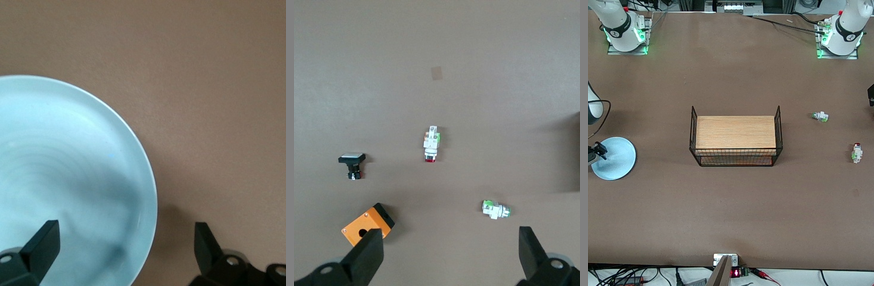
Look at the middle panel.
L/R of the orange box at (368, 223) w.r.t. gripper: left
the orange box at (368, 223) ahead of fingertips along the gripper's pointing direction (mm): 336
